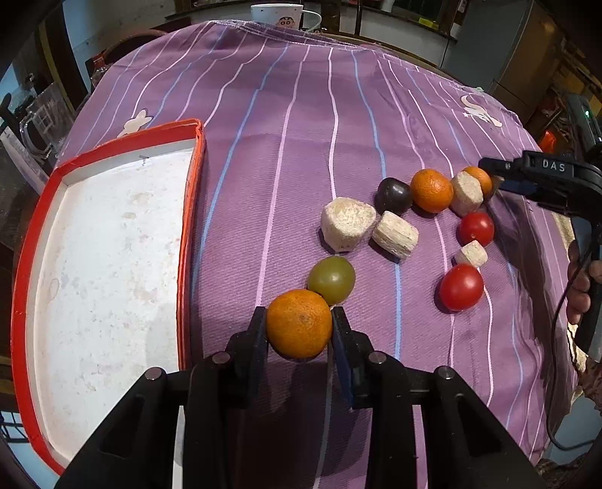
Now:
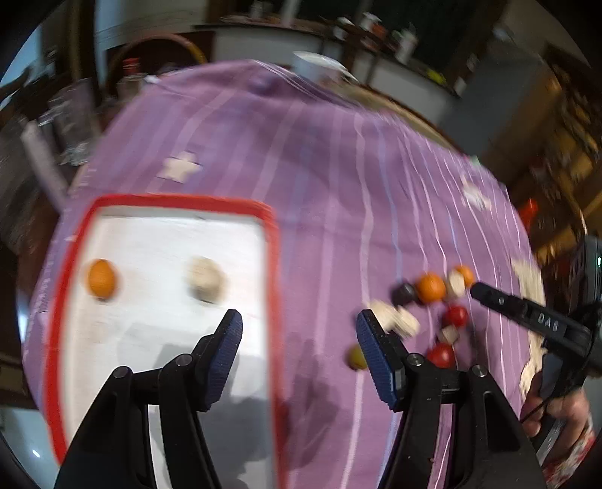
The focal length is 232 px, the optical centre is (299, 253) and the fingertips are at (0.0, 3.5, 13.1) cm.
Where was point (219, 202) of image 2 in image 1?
[156, 133]
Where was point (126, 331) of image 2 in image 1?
[71, 281]
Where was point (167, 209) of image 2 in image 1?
[113, 157]
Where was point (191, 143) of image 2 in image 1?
[147, 101]
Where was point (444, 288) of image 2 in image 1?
[452, 191]
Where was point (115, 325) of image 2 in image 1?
[64, 278]
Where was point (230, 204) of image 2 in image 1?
[167, 131]
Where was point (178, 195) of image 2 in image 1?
[119, 139]
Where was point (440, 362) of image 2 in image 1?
[460, 292]
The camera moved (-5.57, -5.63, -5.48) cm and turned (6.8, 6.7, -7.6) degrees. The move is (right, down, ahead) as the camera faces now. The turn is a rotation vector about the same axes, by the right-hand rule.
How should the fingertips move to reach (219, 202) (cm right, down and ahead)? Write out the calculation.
Match in image 1: (156, 133)
Lens distortion: too large to triangulate
Estimated depth ≈ 20.5 cm
Right of the camera ≈ -7.5 cm
Down from the camera ≈ -4.8 cm
From the fingertips = (right, down, depth) − fingertips = (-7.5, -4.8, 20.5) − (0.0, 3.5, 13.1) = (-7.5, -8.3, 7.4) cm
If I closed now, would that point be between the fingertips? no
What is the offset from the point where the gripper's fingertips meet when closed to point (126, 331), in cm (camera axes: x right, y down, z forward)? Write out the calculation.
Match in image 1: (71, 281)
Lens distortion: too large to triangulate
Estimated depth ≈ 14.9 cm
Right of the camera ≈ -14.8 cm
Down from the camera ≈ 6.6 cm
From the fingertips = (right, down, depth) − fingertips = (-14.8, 6.6, 14.9) − (0.0, 3.5, 13.1) = (-14.8, 3.1, 1.8) cm
If I closed now, would that point be between the fingertips? no
